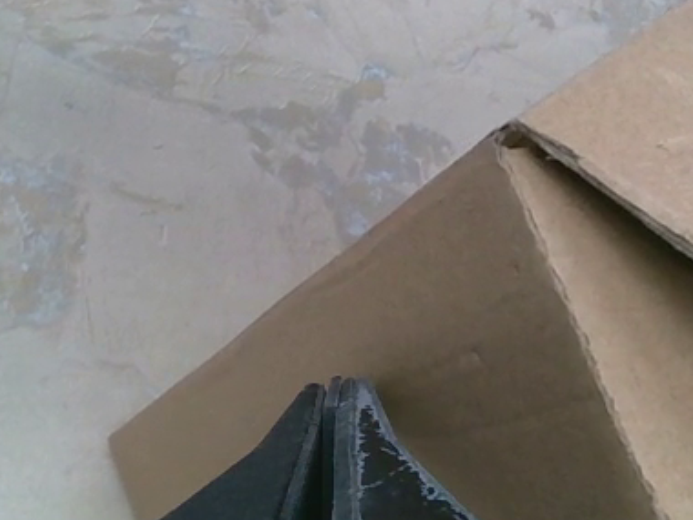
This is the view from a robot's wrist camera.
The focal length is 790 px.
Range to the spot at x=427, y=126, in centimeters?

46.0

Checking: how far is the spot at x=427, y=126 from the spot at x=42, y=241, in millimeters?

226

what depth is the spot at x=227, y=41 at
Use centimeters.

41.7

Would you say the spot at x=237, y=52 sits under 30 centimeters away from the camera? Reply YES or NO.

NO

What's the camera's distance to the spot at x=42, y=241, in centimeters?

33.9

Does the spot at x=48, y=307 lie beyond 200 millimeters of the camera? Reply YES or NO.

YES

